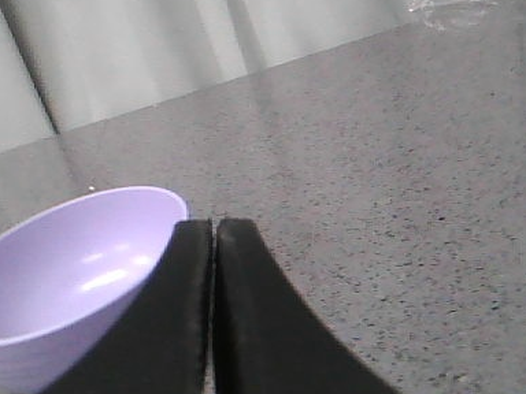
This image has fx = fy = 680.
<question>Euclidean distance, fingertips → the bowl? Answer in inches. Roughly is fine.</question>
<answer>About 11 inches from the bowl.</answer>
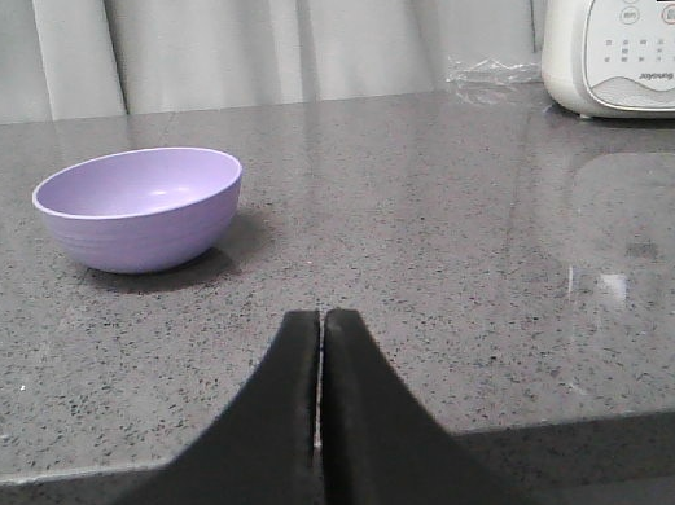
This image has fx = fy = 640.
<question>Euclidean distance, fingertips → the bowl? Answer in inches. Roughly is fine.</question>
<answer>About 15 inches from the bowl.</answer>
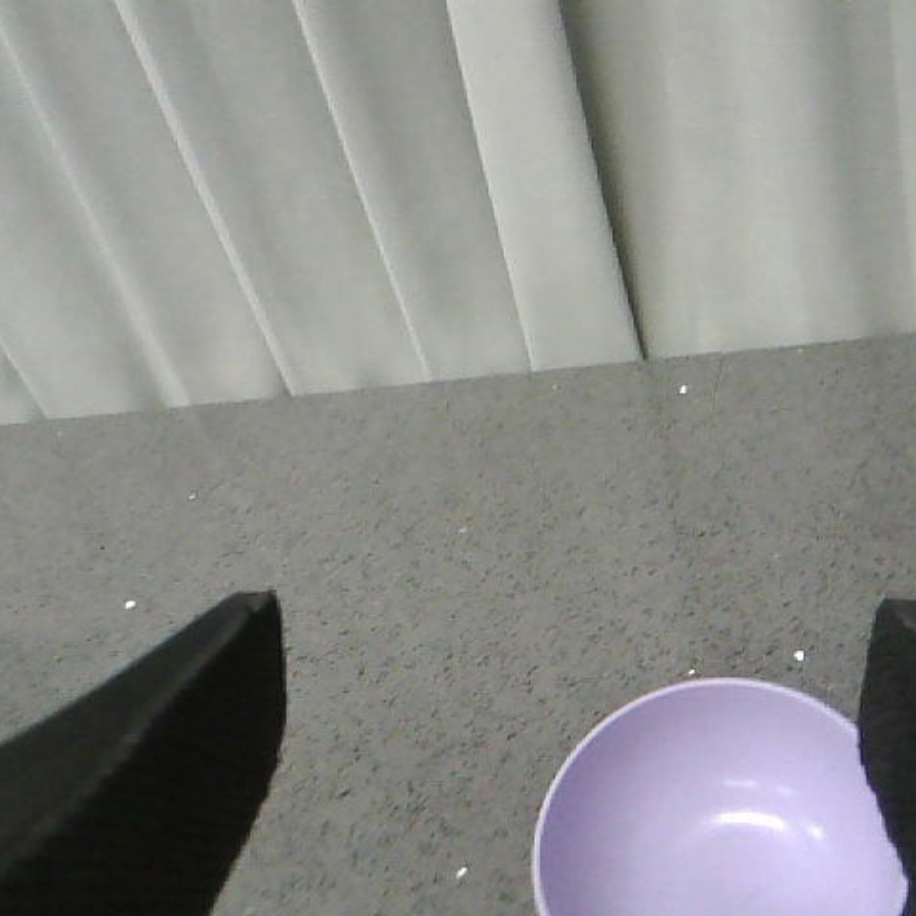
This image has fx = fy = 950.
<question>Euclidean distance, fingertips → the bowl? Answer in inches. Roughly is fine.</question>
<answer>About 12 inches from the bowl.</answer>
